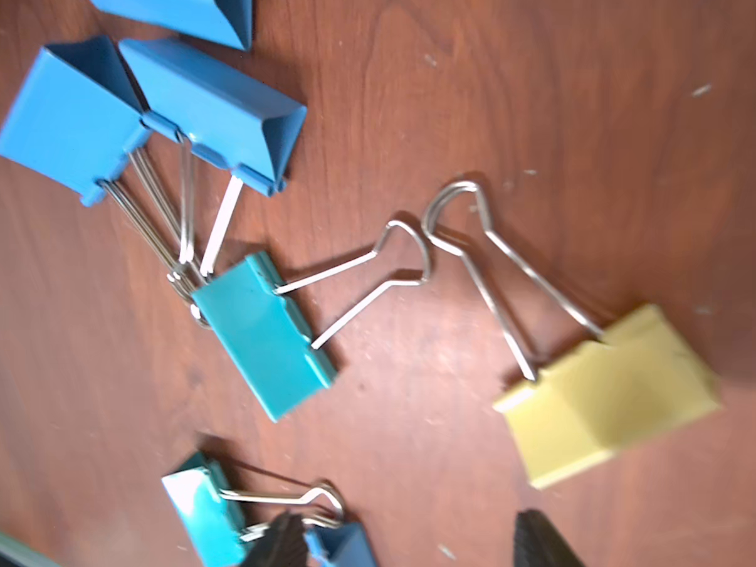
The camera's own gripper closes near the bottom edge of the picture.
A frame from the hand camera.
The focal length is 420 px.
For this frame, decide whether the end effector is aligned with the yellow clip at [607, 394] to within 3 centimeters. Write 1 for yes and 0 for no.
0
Forward gap along the gripper's pointing direction between gripper tips and the yellow clip at [607, 394]? Round it.
3 centimeters
